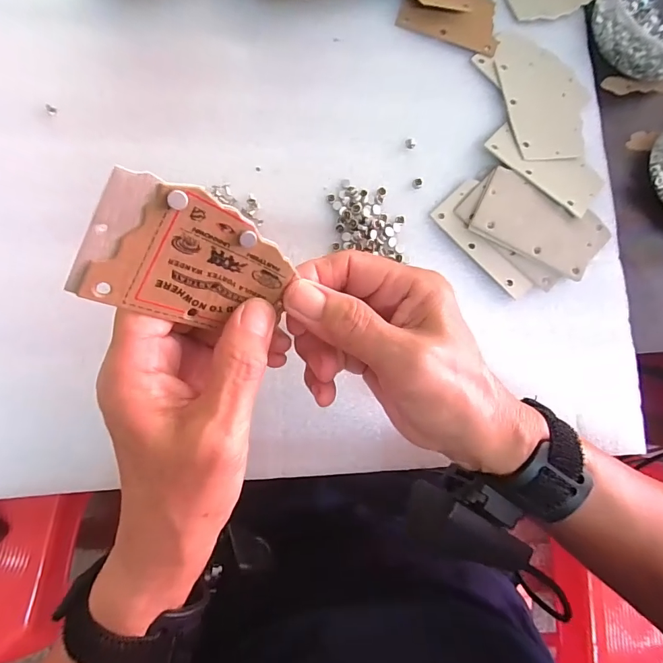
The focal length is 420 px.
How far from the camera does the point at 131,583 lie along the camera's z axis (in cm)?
17.6

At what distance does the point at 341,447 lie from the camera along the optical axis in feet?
0.892

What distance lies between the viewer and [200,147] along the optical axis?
0.971ft

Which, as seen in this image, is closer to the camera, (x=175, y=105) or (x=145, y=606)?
(x=145, y=606)

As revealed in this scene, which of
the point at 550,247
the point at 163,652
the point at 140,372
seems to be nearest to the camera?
the point at 140,372

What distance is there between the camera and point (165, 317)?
17.7cm

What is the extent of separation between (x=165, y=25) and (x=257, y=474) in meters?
0.325

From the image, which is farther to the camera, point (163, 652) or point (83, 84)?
point (83, 84)

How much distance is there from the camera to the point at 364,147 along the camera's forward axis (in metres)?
0.300

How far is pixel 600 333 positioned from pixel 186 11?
38.1 centimetres

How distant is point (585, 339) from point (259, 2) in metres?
0.344

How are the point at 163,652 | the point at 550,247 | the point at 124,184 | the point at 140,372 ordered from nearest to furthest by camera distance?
the point at 124,184 < the point at 140,372 < the point at 163,652 < the point at 550,247

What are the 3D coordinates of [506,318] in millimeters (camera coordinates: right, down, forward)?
(122, -9, 292)

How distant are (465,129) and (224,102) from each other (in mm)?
178

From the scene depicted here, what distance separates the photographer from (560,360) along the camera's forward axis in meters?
0.293

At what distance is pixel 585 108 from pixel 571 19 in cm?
8.4

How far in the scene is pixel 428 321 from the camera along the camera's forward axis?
0.193 m

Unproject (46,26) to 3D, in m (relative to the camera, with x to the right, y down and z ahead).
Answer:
(-0.199, -0.213, 0.291)

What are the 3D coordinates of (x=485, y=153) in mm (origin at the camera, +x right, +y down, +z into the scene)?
(112, -130, 304)

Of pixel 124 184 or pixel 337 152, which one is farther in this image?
pixel 337 152

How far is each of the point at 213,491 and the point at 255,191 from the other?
203 millimetres

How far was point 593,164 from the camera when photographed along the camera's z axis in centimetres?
31.4

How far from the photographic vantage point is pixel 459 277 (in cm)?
29.3
